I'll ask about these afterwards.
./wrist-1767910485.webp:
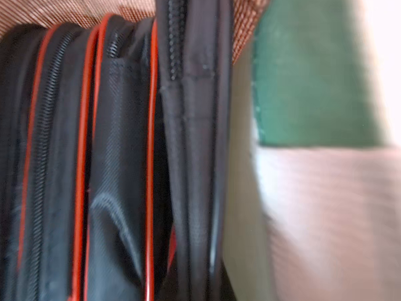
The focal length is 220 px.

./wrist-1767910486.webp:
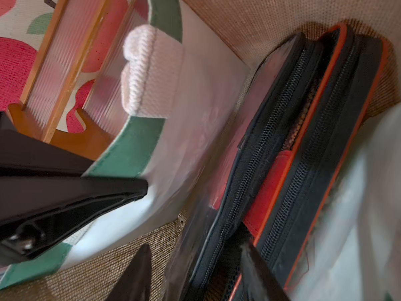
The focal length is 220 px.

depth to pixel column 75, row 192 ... 11.1 centimetres
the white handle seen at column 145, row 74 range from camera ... 9.9 centimetres
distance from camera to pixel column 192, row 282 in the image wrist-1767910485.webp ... 7.2 centimetres
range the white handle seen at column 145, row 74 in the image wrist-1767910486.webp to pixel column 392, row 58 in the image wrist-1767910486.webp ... 15.3 centimetres
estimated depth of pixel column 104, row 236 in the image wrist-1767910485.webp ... 8.2 centimetres
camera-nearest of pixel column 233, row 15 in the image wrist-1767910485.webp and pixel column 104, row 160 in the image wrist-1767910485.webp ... pixel column 233, row 15 in the image wrist-1767910485.webp
